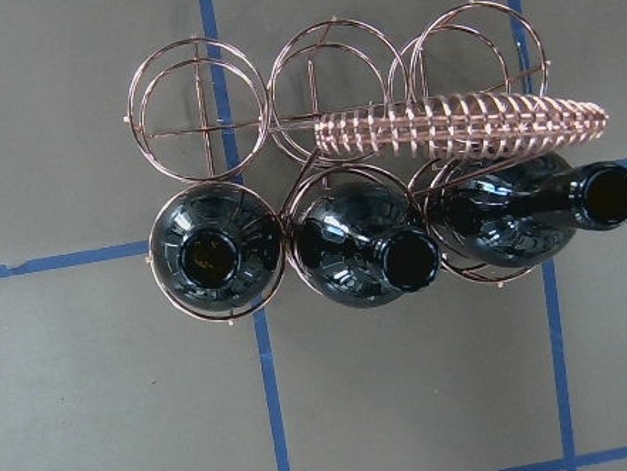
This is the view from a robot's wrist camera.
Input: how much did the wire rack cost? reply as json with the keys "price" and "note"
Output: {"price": null, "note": "can't tell the price from a photo"}
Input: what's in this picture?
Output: three dark glass bottles sit in a copper-coloured wire rack with a coiled handle and some empty rings, on a grey surface marked with blue lines.
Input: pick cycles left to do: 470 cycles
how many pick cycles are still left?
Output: there are 470 cycles left to do.
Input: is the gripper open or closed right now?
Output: can't tell, no gripper in view
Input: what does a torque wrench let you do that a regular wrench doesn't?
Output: it lets you tighten a bolt or nut to a specific set torque.
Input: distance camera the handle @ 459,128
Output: 20.3 cm
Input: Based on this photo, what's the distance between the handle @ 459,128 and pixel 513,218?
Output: 16.7 cm
